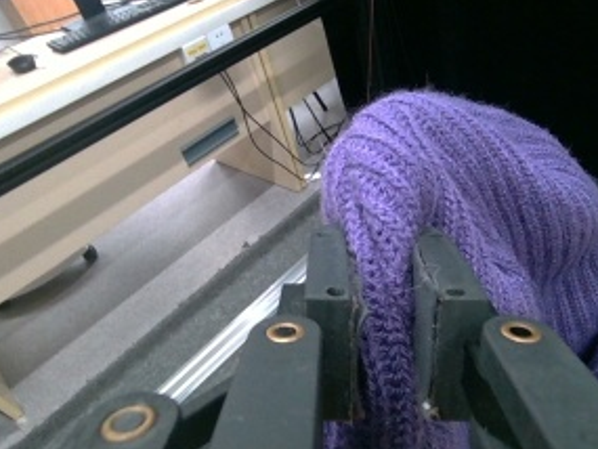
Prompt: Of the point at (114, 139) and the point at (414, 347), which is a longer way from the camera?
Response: point at (114, 139)

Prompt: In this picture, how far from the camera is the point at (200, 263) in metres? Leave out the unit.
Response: 1.58

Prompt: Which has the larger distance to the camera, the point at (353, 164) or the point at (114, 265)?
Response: point at (114, 265)

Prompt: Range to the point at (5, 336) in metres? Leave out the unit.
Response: 1.56

